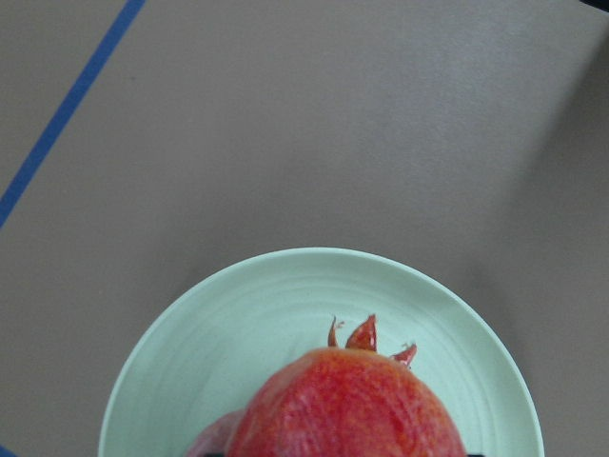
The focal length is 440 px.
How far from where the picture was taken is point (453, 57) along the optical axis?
0.260 metres

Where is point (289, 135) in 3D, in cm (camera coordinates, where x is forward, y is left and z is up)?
(26.1, 0.9, 5.4)

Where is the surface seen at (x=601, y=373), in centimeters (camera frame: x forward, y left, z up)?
(25.0, -17.0, -8.4)

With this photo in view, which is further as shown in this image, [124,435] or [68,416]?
[68,416]

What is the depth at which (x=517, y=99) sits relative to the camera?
257mm

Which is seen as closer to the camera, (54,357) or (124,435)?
(124,435)

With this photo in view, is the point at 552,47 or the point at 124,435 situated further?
the point at 552,47

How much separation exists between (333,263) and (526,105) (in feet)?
0.485

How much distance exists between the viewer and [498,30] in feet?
0.853

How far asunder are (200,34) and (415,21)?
0.130 m

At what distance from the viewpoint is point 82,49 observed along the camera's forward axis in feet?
0.881

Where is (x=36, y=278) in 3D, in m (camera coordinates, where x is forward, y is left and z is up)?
(0.263, 0.161, -0.031)

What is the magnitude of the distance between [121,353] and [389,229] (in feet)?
0.568

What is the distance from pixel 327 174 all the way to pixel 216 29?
11.1 centimetres

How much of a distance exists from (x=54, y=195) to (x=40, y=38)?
9.8 centimetres

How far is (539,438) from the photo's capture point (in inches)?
8.81

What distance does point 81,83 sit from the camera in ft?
0.878

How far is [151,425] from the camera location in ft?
0.785

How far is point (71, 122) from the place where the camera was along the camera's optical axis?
0.267 m

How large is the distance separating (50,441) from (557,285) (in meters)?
0.310

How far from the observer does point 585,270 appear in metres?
0.252
